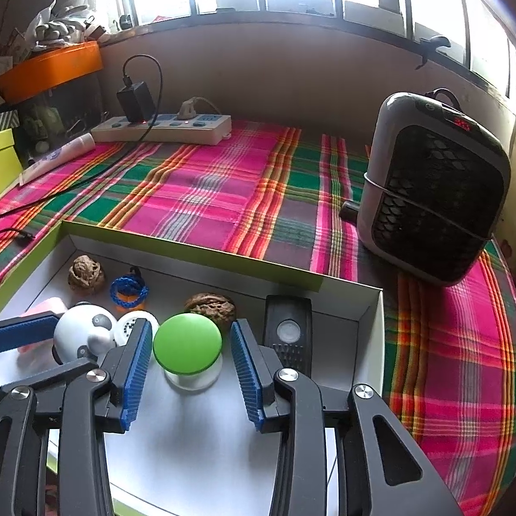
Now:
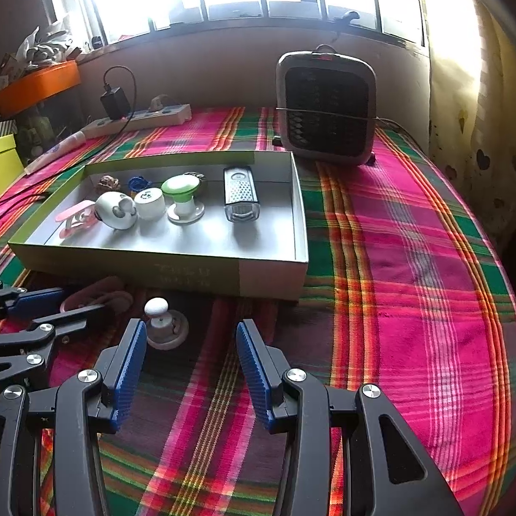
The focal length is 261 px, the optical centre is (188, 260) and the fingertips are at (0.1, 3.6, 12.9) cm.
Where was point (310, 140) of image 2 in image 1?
[403, 245]
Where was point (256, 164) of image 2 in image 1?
[321, 292]
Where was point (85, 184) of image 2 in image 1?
[63, 249]
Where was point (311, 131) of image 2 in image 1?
[408, 234]
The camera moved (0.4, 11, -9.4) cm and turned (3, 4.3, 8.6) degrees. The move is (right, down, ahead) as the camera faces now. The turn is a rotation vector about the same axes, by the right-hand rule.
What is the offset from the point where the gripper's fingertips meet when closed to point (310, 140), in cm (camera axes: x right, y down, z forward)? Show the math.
Same point in image 1: (403, 245)
Lens distortion: too large to triangulate
Depth: about 24.9 cm
Right of the camera: about 13.9 cm
Down from the camera: about -13.6 cm
Offset = (right, down, depth) - fingertips = (13.9, -13.6, 24.9) - (0.1, 3.6, 12.9) = (13.8, -17.2, 12.0) cm
Between the fingers? no
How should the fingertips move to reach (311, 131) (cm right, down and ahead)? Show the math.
Same point in image 1: (408, 234)
Lens distortion: too large to triangulate
Depth: about 24.1 cm
Right of the camera: about 13.7 cm
Down from the camera: about -14.4 cm
Offset = (right, down, depth) - fingertips = (13.7, -14.4, 24.1) - (0.1, 3.6, 12.9) = (13.6, -18.0, 11.2) cm
Between the fingers? no
